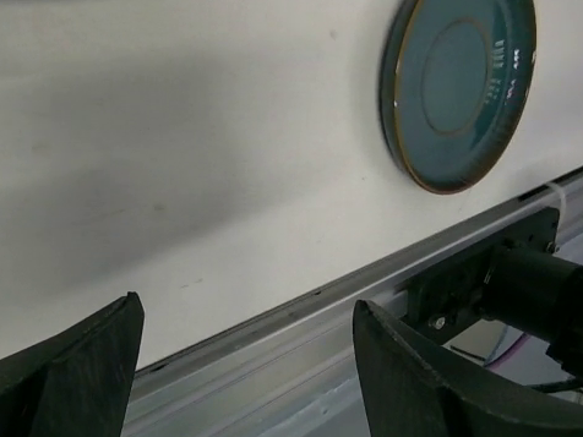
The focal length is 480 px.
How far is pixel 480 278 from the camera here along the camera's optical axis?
0.375 m

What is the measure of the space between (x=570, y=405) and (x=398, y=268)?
0.851 feet

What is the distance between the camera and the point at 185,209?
0.699ft

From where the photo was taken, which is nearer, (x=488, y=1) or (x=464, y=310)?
(x=488, y=1)

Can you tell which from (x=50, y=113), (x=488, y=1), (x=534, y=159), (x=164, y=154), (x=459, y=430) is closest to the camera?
(x=459, y=430)

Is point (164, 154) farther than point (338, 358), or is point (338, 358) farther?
point (338, 358)

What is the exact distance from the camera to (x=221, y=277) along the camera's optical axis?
0.235 m

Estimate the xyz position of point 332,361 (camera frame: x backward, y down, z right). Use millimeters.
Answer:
(-309, 93, 27)

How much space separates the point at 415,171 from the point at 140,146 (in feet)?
0.562

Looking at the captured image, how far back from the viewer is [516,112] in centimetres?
34.2

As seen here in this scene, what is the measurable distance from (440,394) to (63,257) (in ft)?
0.517

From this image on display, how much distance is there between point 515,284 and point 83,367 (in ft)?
1.095

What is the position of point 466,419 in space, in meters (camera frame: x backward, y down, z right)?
(-0.065, 0.027, 0.024)

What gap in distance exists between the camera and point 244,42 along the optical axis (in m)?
0.211

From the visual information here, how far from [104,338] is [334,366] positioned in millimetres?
223

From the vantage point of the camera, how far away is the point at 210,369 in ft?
0.805

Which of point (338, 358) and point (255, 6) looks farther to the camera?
point (338, 358)

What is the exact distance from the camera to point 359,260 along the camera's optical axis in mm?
300

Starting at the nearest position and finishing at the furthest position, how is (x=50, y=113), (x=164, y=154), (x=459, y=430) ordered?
(x=459, y=430)
(x=50, y=113)
(x=164, y=154)

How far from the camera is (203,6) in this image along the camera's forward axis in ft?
0.640

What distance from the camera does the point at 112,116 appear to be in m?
0.183

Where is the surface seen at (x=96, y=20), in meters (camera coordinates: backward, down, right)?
(-0.171, -0.071, -0.070)

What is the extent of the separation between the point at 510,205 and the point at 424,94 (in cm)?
17.1
